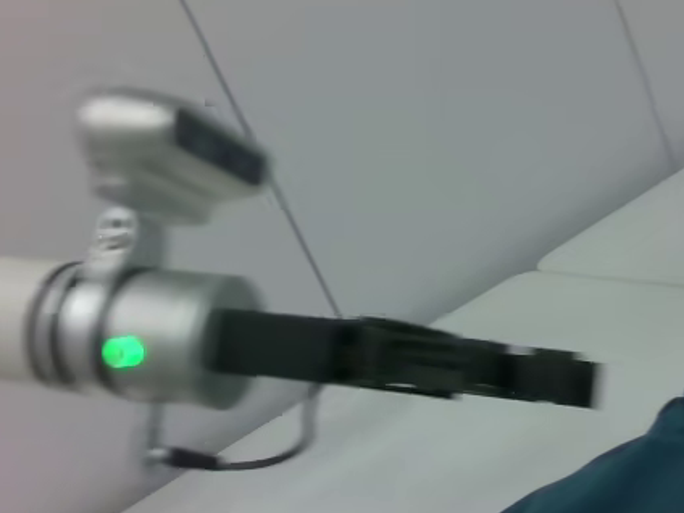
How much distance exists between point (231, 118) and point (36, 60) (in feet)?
0.49

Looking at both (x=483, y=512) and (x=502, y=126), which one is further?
(x=502, y=126)

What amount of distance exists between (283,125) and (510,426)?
0.35 metres

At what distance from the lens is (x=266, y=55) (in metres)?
0.82

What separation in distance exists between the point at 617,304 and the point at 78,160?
0.42m

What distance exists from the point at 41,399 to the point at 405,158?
0.36 metres

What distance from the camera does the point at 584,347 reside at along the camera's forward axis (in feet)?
2.20

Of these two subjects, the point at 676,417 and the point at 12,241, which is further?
the point at 12,241

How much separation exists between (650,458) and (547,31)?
20.91 inches

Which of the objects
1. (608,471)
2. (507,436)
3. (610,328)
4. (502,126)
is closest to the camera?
(608,471)

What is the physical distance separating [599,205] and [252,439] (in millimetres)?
407

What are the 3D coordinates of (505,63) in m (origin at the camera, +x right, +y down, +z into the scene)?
(0.150, -0.176, 0.893)

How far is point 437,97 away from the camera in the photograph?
87.4 cm

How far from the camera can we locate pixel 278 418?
841 millimetres

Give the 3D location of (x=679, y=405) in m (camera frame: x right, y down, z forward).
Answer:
(0.178, 0.079, 0.504)

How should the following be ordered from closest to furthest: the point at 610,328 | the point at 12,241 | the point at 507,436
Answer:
the point at 507,436 → the point at 610,328 → the point at 12,241

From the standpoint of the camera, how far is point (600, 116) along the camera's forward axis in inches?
36.88

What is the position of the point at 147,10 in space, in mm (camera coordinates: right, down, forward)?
(-148, -188, 777)

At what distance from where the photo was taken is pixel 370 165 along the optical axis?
861 millimetres

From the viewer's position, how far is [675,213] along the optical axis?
84.7 centimetres

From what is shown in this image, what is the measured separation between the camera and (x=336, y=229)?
858 mm

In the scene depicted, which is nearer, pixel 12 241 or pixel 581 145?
pixel 12 241

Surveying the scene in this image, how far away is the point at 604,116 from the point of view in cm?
93.8
